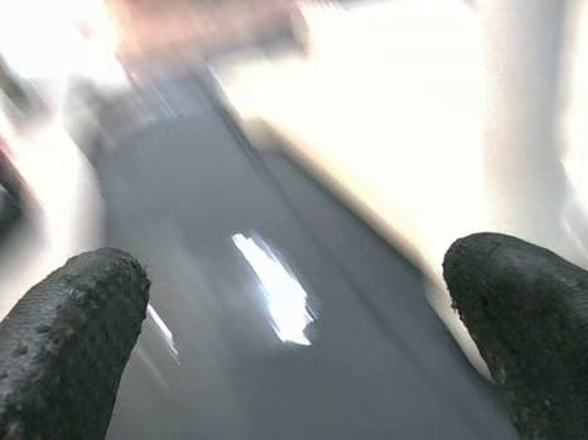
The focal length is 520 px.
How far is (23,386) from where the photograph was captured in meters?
0.058

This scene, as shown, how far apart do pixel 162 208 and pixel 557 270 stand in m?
0.359

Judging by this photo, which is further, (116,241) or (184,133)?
(184,133)

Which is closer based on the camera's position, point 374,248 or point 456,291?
point 456,291

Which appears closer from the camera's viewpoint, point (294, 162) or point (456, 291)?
point (456, 291)

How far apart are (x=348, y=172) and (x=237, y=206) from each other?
87mm

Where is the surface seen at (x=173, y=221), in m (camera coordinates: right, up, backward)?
(-0.092, -0.001, -0.385)

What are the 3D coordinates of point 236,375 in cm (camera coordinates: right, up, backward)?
(-2.8, -7.5, -24.4)

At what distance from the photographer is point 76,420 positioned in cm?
6.8

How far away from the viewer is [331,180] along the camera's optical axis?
37.3 centimetres

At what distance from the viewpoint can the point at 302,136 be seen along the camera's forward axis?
1.360 ft

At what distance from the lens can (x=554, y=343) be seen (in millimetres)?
73

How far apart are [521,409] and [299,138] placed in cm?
35.1

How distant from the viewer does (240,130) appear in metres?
0.505

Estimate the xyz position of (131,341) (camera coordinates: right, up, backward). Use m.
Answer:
(-0.031, -0.023, -0.095)

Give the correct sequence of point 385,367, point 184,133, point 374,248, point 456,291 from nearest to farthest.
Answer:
point 456,291 → point 385,367 → point 374,248 → point 184,133

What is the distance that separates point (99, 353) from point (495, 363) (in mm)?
65

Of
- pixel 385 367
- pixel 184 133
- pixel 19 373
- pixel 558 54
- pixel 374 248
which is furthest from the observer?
pixel 184 133

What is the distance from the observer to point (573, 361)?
69 millimetres

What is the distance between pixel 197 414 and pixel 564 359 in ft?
0.627

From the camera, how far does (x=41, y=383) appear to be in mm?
60

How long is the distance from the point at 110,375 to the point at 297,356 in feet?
0.567

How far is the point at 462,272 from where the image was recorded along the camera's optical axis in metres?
0.098
